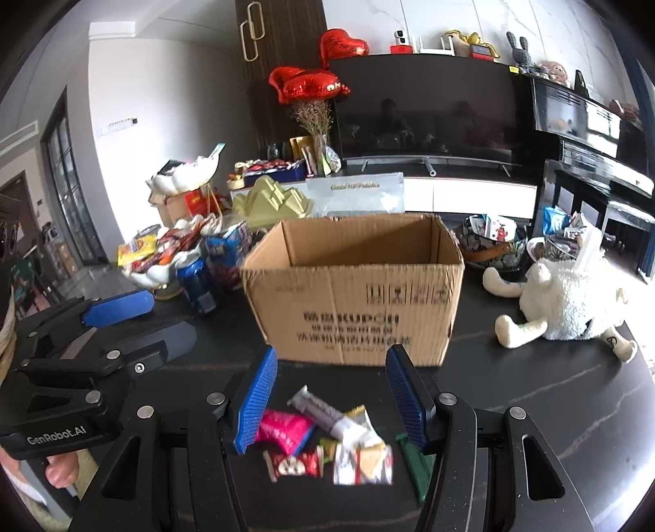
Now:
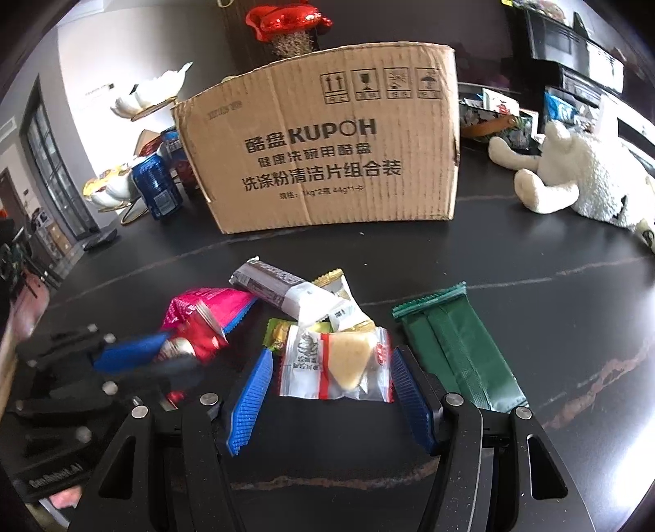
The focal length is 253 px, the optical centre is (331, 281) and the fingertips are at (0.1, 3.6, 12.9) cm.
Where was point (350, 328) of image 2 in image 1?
[371, 446]
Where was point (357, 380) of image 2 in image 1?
[375, 474]
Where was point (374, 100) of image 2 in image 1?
[401, 304]
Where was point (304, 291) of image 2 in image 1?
[345, 426]
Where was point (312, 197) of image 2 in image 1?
[347, 351]
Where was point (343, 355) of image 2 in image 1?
[368, 461]
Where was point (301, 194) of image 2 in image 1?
[339, 349]
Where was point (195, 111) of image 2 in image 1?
[263, 283]
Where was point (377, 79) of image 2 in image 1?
[405, 292]
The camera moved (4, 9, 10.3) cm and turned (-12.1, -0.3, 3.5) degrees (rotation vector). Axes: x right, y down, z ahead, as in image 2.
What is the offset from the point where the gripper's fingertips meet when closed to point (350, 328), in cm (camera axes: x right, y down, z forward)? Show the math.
Match in image 1: (371, 446)
Lens distortion: too large to triangulate
Depth by eye ~ 14.4 cm
Right of the camera = (x - centre x) * depth / focal length = (350 - 331) * 14.4 / 253 = 1.1 cm
Down from the camera = (y - centre y) * depth / focal length = (328 - 281) * 14.4 / 253 = 2.7 cm
From the fingertips = (right, down, depth) - fingertips = (1.1, 2.7, 14.4) - (0.1, 3.6, 12.9) = (1.0, -0.9, 1.5) cm
Between the fingers? no
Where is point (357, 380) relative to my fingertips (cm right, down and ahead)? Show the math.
Match in image 1: (375, 474)
Lens distortion: too large to triangulate
Depth by eye ~ 12.2 cm
Right of the camera ~ 1.4 cm
Down from the camera ~ 5.1 cm
From the fingertips = (right, down, depth) - fingertips = (1.4, 5.1, 12.2) - (0.1, 3.6, 12.9) = (1.3, 1.5, -0.7) cm
Between the fingers? maybe
